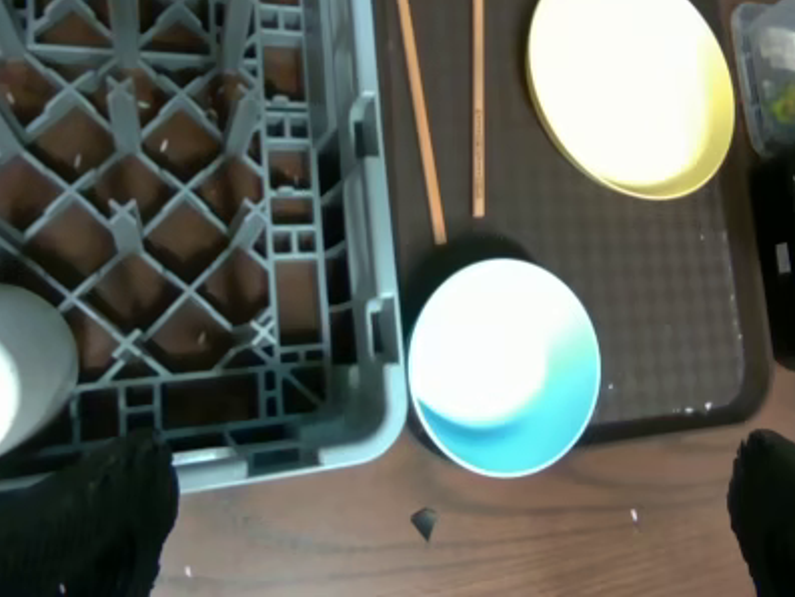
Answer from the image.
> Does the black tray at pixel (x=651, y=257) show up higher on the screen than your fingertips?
yes
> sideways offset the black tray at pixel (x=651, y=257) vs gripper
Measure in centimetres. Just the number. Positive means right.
15.0
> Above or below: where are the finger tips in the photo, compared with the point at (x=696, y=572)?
above
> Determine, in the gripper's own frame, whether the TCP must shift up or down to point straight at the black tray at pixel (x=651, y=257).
down
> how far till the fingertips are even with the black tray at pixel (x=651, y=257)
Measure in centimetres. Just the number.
35.0
